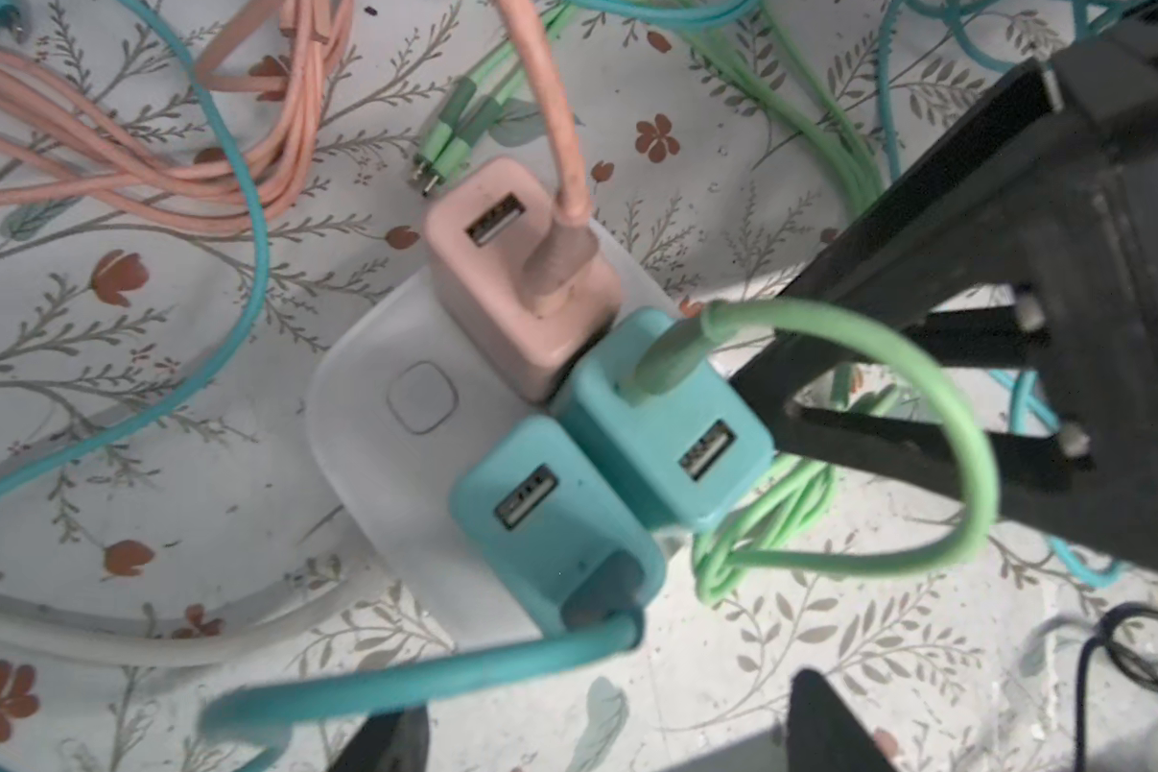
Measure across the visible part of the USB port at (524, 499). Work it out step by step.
Actual size ≈ 1.3 cm
Opposite edges: (500, 522), (553, 473)
Apparent size = √((553 - 500)² + (522 - 473)²) = 72 px
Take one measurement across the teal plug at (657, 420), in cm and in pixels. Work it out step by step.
Actual size ≈ 3.9 cm
Opposite edges: (595, 346), (731, 507)
Apparent size = √((731 - 595)² + (507 - 346)²) = 211 px
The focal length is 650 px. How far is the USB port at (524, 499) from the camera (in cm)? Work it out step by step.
Depth = focal length · actual size / apparent size = 650 · 1.3 / 72 = 11.7 cm
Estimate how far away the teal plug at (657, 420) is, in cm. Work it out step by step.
Depth = focal length · actual size / apparent size = 650 · 3.9 / 211 = 12.0 cm
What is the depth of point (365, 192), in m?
0.207
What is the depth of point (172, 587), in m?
0.174
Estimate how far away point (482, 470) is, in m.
0.120
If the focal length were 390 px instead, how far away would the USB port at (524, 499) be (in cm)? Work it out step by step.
Depth = focal length · actual size / apparent size = 390 · 1.3 / 72 = 7.0 cm
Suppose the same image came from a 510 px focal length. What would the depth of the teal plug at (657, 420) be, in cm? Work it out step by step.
Depth = focal length · actual size / apparent size = 510 · 3.9 / 211 = 9.4 cm
